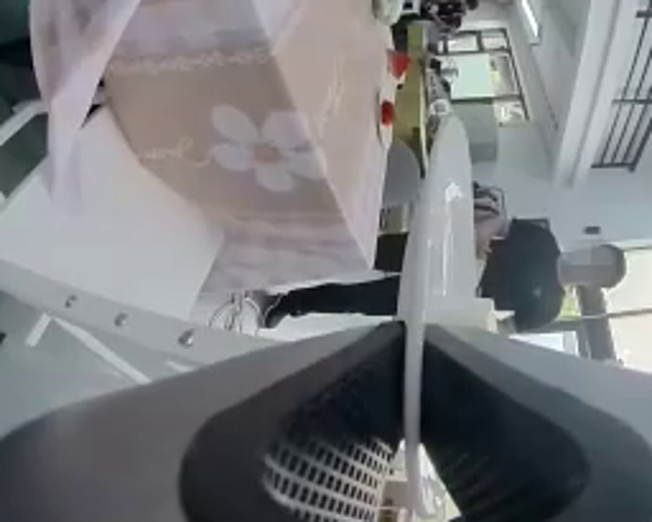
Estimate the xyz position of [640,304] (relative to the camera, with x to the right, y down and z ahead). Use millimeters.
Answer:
(3716, 785, 3875)

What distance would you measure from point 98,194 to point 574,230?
522.2 centimetres

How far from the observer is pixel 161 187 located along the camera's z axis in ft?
2.134

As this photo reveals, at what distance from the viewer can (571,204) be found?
4.491 m

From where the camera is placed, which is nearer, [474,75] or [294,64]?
[294,64]

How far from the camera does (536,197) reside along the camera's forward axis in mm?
4717

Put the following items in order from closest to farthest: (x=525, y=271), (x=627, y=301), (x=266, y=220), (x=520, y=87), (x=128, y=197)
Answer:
(x=128, y=197)
(x=266, y=220)
(x=525, y=271)
(x=627, y=301)
(x=520, y=87)

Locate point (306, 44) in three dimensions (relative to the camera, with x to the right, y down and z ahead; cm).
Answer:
(-3.4, -26.7, 43.9)

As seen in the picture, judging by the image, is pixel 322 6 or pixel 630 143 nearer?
pixel 322 6

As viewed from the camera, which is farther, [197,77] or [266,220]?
[266,220]

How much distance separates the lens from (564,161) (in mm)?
4351

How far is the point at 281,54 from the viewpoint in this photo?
15.04 inches

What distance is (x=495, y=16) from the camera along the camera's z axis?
4869 millimetres

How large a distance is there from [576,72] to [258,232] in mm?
4044

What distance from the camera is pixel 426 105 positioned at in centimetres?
217.0

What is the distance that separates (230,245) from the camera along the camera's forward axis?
0.841m

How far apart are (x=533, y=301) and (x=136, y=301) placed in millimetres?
1405

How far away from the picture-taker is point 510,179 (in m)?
4.911

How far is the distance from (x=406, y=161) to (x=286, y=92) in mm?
993

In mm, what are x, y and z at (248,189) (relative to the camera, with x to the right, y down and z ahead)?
(-124, -107, 611)

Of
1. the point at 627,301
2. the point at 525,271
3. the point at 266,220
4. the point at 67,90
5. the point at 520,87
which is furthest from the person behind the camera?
the point at 520,87

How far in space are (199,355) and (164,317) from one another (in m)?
0.040

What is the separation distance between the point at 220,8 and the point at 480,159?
550.3cm
